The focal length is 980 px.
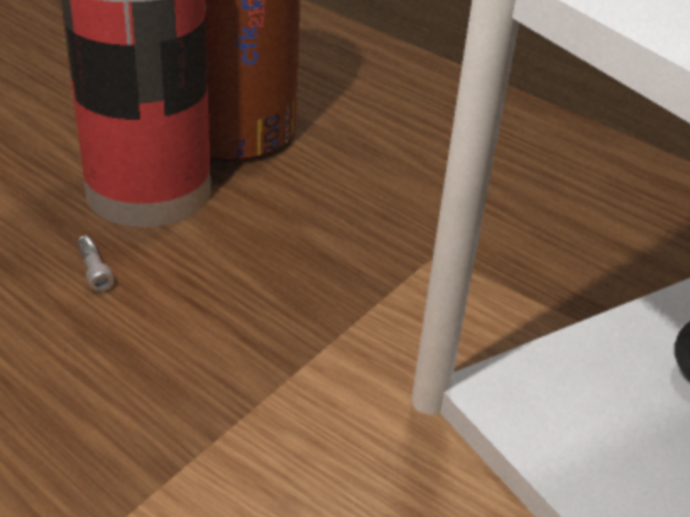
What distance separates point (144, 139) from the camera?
48.6 cm

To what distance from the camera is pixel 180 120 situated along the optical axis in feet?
1.606

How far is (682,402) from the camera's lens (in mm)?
417

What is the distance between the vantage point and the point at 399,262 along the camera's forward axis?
50.6 cm

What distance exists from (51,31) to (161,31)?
279mm

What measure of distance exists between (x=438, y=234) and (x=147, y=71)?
0.179 metres

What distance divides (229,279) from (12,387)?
0.394 feet

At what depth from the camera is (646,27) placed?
0.281 meters

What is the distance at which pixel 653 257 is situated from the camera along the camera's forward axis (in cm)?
52.3

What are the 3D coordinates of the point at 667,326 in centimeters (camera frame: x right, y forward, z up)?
(14.7, 45.6, -3.2)

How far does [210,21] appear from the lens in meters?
0.515

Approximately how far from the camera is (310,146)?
1.946 ft

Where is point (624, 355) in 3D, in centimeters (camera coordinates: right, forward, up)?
(12.4, 43.9, -4.3)

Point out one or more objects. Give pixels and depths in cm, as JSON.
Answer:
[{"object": "jar", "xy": [251, 27], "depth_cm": 52.1}, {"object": "bolt", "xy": [95, 266], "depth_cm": 46.8}]
